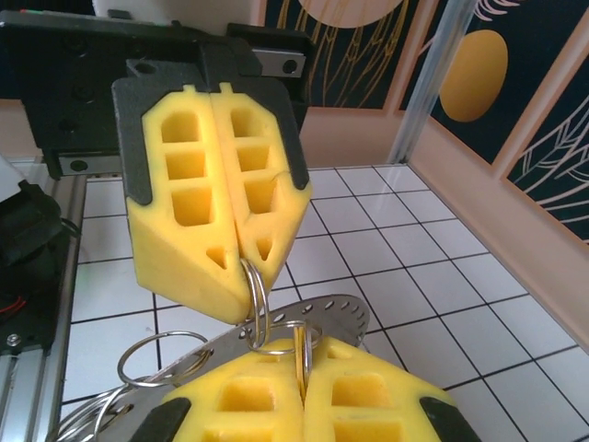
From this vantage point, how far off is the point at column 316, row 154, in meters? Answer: Approximately 0.871 m.
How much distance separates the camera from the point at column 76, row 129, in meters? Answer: The camera is 0.125 m from the point at column 76, row 129.
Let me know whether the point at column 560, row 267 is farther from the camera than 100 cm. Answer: no
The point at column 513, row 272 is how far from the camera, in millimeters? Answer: 687 mm, roughly.
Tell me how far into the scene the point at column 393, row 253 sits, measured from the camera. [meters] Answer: 0.643 m.
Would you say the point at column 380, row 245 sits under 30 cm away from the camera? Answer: no
